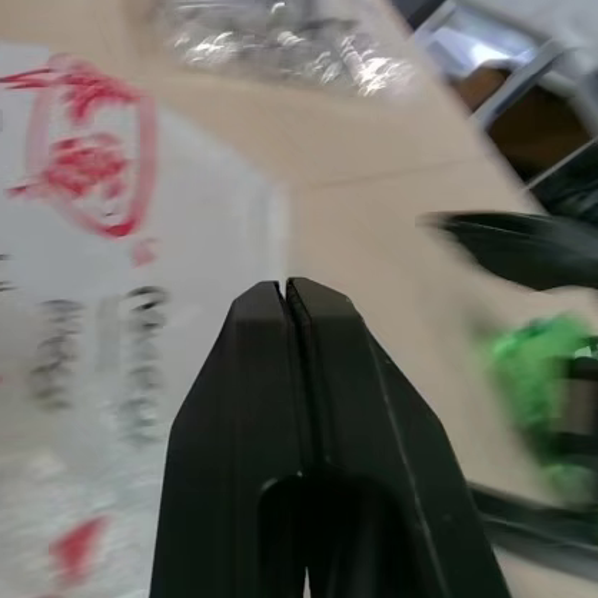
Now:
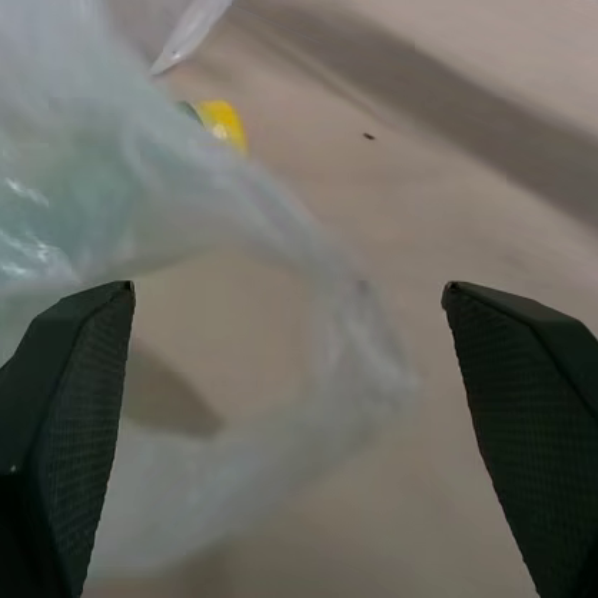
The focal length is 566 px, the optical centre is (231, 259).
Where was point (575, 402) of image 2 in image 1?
on the gripper
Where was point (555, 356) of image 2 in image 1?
on the gripper
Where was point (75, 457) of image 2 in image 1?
on the gripper
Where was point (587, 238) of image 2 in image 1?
out of view
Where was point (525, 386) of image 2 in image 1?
on the gripper
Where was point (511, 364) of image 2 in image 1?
on the gripper
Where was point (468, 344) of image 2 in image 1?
on the gripper
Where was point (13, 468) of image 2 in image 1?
on the gripper
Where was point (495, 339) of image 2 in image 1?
on the gripper
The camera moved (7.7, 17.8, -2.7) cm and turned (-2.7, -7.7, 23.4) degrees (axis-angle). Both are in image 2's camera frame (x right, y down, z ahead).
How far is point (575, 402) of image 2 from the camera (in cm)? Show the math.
Match in image 1: it moves with the camera, so can't triangulate
Estimated depth ≈ 6.6 cm
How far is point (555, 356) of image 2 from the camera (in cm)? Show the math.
Match in image 1: it moves with the camera, so can't triangulate
Estimated depth ≈ 7.1 cm
